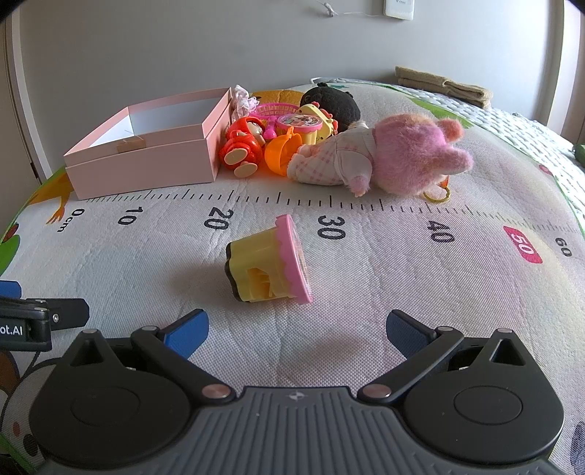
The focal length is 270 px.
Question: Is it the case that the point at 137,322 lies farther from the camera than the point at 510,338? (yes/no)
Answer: yes

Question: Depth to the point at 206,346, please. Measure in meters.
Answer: I'd estimate 0.115 metres.

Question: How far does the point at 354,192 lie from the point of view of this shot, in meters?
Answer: I'd say 0.211 metres.

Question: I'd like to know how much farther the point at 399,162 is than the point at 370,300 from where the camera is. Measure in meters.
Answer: 0.068 metres.

